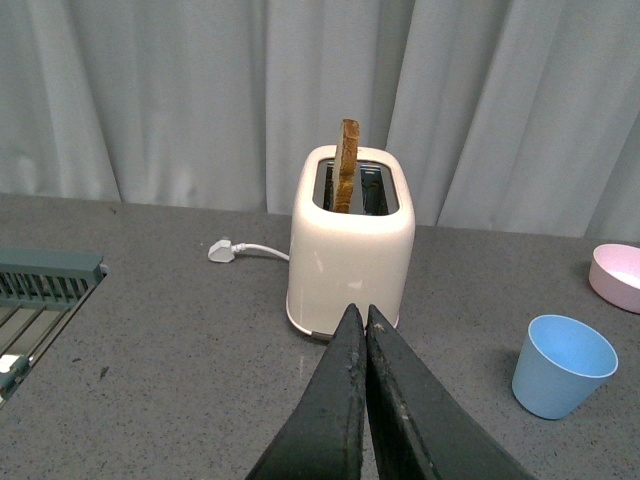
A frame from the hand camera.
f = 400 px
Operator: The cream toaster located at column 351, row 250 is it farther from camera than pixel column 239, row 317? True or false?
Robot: False.
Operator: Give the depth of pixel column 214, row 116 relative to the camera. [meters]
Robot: Approximately 0.647 meters.
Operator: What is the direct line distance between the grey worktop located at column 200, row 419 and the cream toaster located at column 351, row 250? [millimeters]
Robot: Approximately 219 millimeters.
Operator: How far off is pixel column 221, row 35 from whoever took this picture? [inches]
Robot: Approximately 22.8 inches.
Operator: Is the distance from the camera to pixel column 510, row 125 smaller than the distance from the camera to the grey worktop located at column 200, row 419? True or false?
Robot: False.
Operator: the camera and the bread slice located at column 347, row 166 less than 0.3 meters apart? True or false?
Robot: False.
